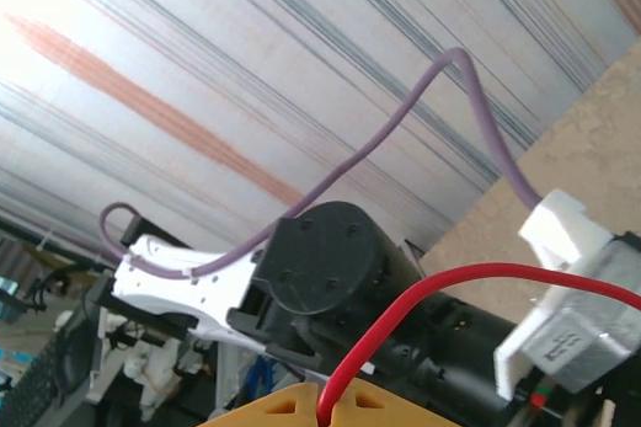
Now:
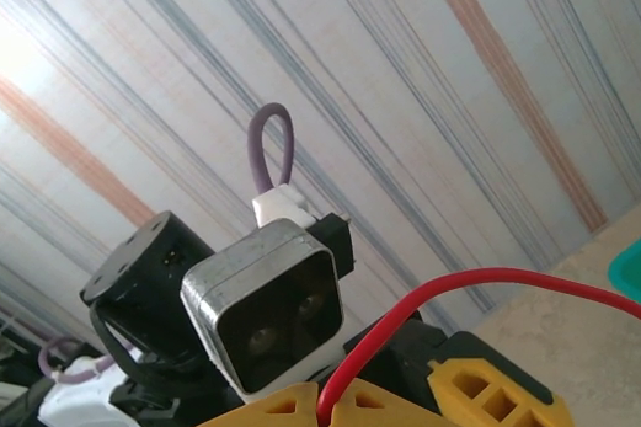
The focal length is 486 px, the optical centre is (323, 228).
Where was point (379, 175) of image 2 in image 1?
[387, 9]
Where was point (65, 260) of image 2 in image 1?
[84, 166]
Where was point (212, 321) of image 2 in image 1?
moved
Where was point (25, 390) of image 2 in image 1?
[81, 299]
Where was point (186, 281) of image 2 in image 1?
moved
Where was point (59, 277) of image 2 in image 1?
[83, 185]
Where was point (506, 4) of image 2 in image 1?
out of view
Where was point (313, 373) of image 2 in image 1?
moved
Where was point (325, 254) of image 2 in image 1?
moved
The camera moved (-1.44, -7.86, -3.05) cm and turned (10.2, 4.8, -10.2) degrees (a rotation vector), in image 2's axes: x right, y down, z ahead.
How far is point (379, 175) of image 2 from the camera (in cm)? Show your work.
Same point in image 1: (387, 9)
Lens distortion: small
Without the rotation = (387, 9) rotated by (-10.2, -4.8, 10.2) degrees = (371, 118)
Disparity in y = 118 − 175 = -57 px
Pixels from centre = 118 − 228 = -110 px
Depth = (focal length × move down − pixels from centre × move ahead) ÷ disparity = (486 × (-7.86) − (-110) × (-3.05)) ÷ (-57) = (-3819.96 − 335.5) ÷ (-57) = -4155.46 ÷ (-57) = 72.9 cm
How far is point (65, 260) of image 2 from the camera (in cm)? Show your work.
Same point in image 1: (84, 166)
Lens distortion: small
Without the rotation = (84, 166) rotated by (-10.2, -4.8, 10.2) degrees = (43, 205)
Disparity in y = 205 − 260 = -55 px
Pixels from centre = 205 − 228 = -23 px
Depth = (focal length × move down − pixels from centre × move ahead) ÷ disparity = (486 × (-7.86) − (-23) × (-3.05)) ÷ (-55) = (-3819.96 − 70.15) ÷ (-55) = -3890.11 ÷ (-55) = 70.7 cm
